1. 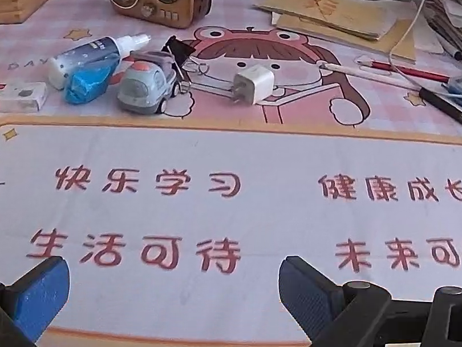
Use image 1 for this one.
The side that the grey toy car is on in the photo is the left.
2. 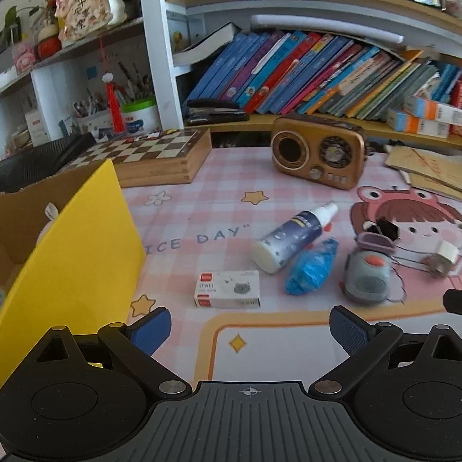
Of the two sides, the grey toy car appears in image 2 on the right.
